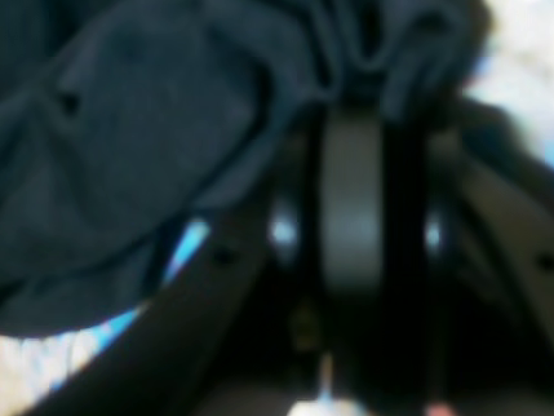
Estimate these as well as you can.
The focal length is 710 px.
Question: How far into the scene is the surface at (x=442, y=43), counting from the camera (mm)? Number only.
Answer: 103

Question: At what distance from the camera does the surface at (x=411, y=22) appear (mm)? Number only.
Answer: 104

Question: How far is the surface at (x=411, y=22) away from the surface at (x=284, y=248) (mm)? Number only.
Answer: 41

